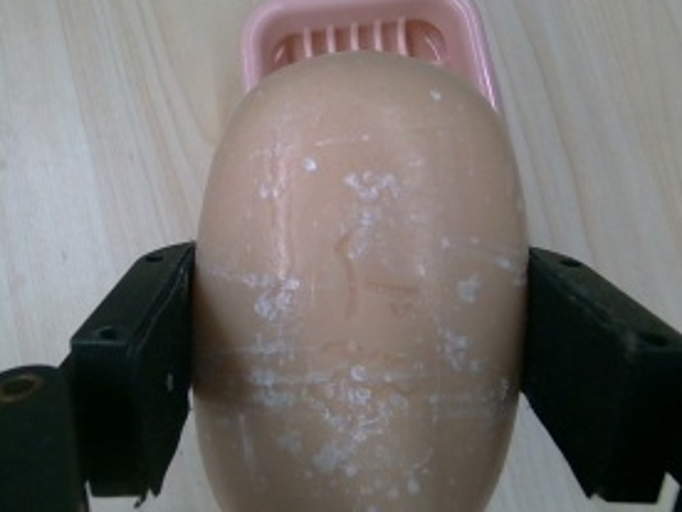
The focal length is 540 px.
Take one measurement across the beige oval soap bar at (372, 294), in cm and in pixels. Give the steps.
Real size ≈ 5.0 cm
Edge pixels: (196, 294), (525, 294)
Size in pixels = 525 - 196 = 329 px
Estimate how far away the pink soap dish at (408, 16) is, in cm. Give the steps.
Real size ≈ 8.3 cm
Edge pixels: (246, 27), (485, 45)
Size in pixels = √((485 - 246)² + (45 - 27)²) = 240 px
Distance from the camera = focal length × real size / size in pixels = 540 × 8.3 / 240 = 18.7 cm
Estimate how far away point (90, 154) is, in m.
0.211
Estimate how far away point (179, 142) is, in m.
0.212
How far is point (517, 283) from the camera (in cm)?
8.1
